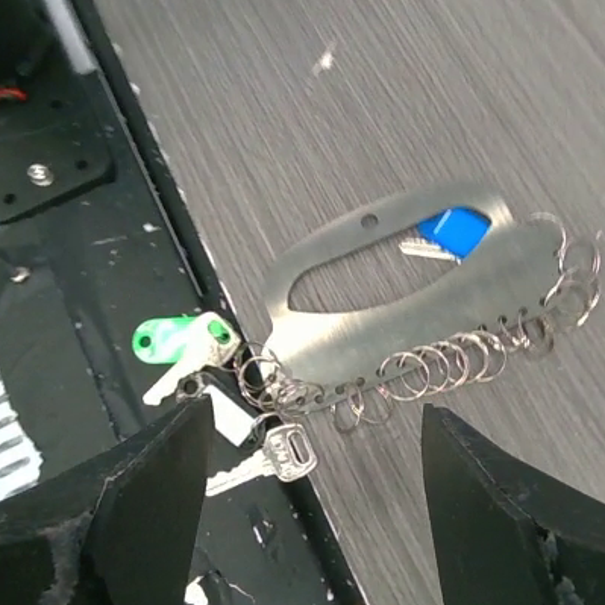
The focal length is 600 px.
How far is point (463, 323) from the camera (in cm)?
27.5
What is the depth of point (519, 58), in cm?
30.6
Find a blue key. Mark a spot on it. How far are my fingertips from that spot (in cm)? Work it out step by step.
Where the fingertips would meet: at (314, 419), depth ≈ 14.9 cm
Blue key: at (460, 228), depth ≈ 28.4 cm
Ahead = object depth - fingertip depth = 28.4 - 14.9 = 13.5 cm
Right of the fingertips ≈ 6.7 cm
Down from the fingertips ≈ -7.5 cm
Straight-line distance = sqrt(ahead^2 + right^2 + down^2) = sqrt(13.5^2 + 6.7^2 + (-7.5)^2) = 16.8 cm
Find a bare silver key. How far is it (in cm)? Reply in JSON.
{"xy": [287, 455], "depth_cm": 26.7}
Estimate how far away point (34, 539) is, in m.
0.064
